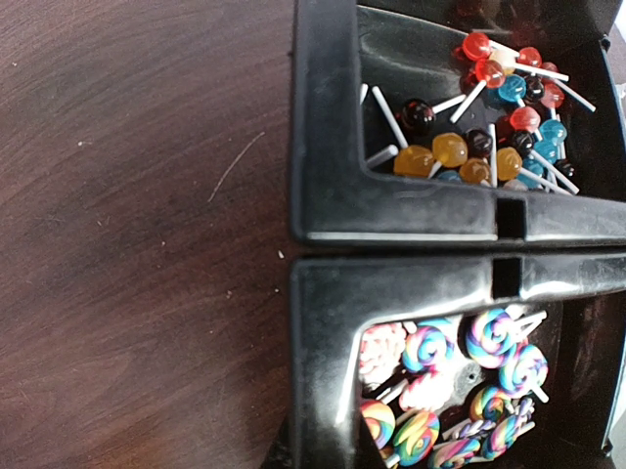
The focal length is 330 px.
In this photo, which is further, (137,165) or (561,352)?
(137,165)

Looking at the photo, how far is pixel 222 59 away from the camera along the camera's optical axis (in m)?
0.19

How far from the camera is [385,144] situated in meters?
0.12

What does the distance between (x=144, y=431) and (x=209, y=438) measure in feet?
0.15

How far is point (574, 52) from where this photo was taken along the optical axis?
121mm

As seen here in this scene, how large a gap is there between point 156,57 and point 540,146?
0.24m

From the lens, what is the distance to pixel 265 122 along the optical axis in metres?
0.20

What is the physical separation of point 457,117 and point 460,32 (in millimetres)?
52

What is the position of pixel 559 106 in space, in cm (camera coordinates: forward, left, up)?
(13.3, -12.8, 7.4)

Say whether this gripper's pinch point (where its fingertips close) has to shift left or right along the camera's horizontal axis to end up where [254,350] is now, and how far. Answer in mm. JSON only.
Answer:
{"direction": "left", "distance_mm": 41}

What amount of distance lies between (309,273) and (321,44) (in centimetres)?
3.8

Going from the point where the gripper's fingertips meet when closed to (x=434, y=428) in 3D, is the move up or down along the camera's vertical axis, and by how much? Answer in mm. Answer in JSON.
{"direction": "down", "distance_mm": 24}

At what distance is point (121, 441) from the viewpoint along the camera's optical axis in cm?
16.5

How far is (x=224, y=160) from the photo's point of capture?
0.19m

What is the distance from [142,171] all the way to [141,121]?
0.03 meters

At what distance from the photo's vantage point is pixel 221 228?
0.19m

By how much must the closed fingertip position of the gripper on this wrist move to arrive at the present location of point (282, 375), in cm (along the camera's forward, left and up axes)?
(10.1, 2.5, -2.9)

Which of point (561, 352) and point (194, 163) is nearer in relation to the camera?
point (561, 352)

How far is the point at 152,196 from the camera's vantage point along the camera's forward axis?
0.589ft

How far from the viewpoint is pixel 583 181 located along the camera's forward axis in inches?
5.15

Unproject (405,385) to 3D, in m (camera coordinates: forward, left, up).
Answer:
(0.120, -0.033, -0.056)

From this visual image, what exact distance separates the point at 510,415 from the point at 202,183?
0.21 metres

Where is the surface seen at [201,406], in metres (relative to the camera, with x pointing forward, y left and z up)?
(0.180, 0.075, -0.102)

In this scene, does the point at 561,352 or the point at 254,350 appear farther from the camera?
the point at 254,350

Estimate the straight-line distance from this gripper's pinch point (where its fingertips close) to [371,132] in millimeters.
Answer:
103
